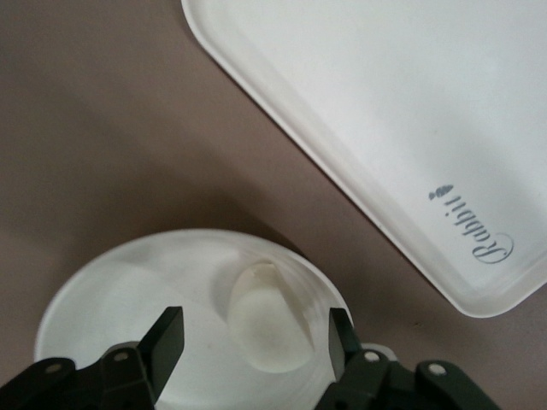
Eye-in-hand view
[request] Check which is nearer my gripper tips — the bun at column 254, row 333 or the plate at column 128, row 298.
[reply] The nearer one: the bun.
